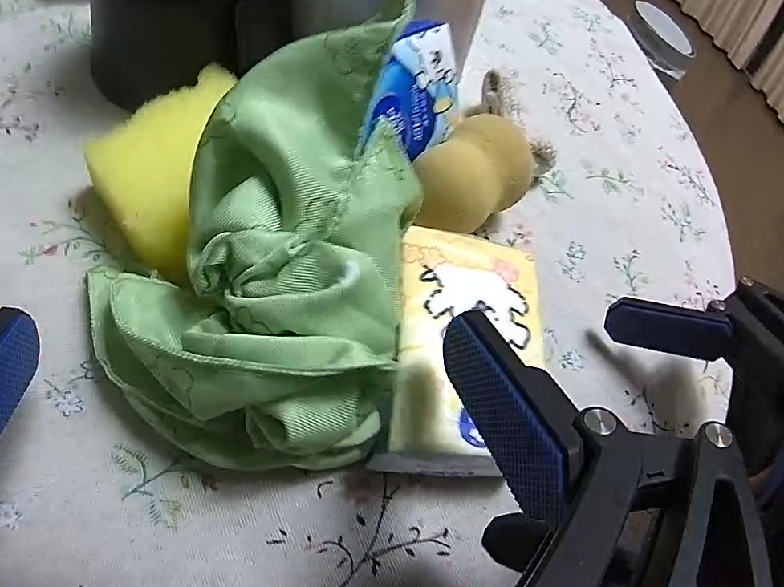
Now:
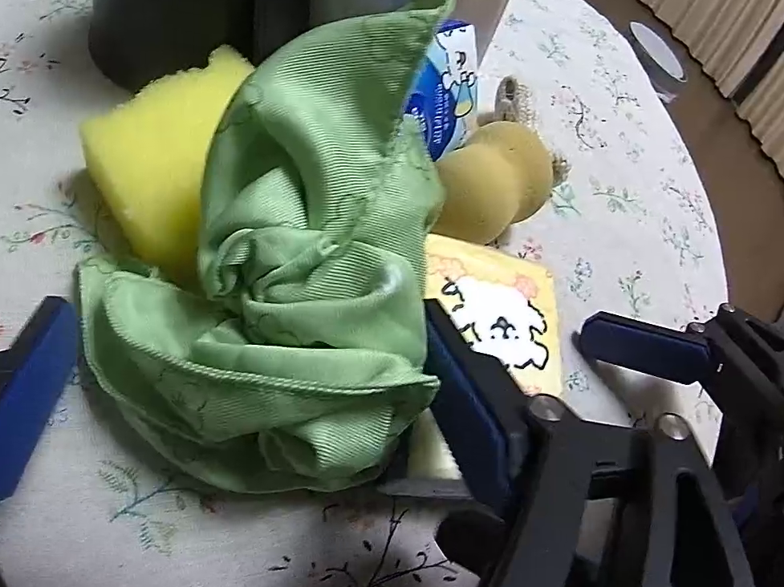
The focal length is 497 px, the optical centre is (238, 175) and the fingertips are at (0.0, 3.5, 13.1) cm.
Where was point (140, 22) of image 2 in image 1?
[133, 48]
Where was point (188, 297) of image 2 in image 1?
[183, 294]
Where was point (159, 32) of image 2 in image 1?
[151, 56]
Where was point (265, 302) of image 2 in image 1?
[242, 296]
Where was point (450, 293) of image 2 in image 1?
[428, 279]
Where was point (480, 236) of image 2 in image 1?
[462, 225]
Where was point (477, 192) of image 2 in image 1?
[454, 184]
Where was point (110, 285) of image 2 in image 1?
[115, 286]
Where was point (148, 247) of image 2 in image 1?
[148, 252]
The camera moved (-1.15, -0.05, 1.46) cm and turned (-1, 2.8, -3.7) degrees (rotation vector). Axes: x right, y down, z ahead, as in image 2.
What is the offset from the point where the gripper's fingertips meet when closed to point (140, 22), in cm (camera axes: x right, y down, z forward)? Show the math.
Match in image 1: (133, 48)
Lens distortion: small
Corrected for the turn = (133, 48) rotated by (1, -2.8, 3.7) degrees = (116, 30)
Parallax in x = 116 - 140 = -24 px
Pixels from centre = 116 - 238 = -122 px
Depth = (focal length × move right - pixels from centre × move ahead) / parallax = (497 × (-1.15) - (-122) × 1.46) / (-24) = (-571.55 - (-178.12)) / (-24) = -393.43 / (-24) = 16.4 cm
Right of the camera ≈ -3.4 cm
Down from the camera ≈ -5.3 cm
Offset = (right, down, depth) - fingertips = (-3.4, -5.3, 16.4) - (0.0, 3.5, 13.1) = (-3.4, -8.8, 3.3) cm
Is that point where the fingertips would close? no
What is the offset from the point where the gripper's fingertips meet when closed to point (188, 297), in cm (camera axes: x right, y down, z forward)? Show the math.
Match in image 1: (183, 294)
Lens distortion: small
Corrected for the turn = (183, 294) rotated by (1, -2.8, 3.7) degrees = (151, 281)
Parallax in x = 151 - 188 = -37 px
Pixels from centre = 151 - 238 = -87 px
Depth = (focal length × move right - pixels from centre × move ahead) / parallax = (497 × (-1.15) - (-87) × 1.46) / (-37) = (-571.55 - (-127.02)) / (-37) = -444.53 / (-37) = 12.0 cm
Right of the camera = (x - centre x) × depth / focal length = (188 - 238) × 12.0 / 497 = -1.2 cm
Down from the camera = (y - centre y) × depth / focal length = (297 - 175) × 12.0 / 497 = 2.9 cm
Offset = (right, down, depth) - fingertips = (-1.2, 2.9, 12.0) - (0.0, 3.5, 13.1) = (-1.2, -0.6, -1.1) cm
Is that point where the fingertips would close? yes
